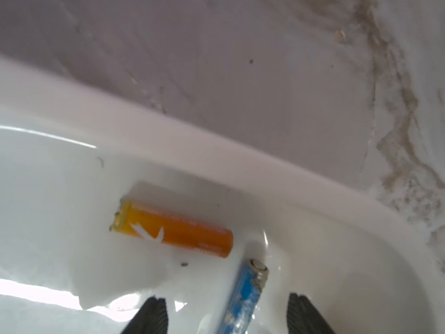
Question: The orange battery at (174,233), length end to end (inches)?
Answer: 1.8 in.

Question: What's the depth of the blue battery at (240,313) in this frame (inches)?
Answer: 4.5 in.

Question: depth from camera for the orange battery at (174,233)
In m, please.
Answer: 0.099 m.

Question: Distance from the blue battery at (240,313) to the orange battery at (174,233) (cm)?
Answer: 4.6 cm.

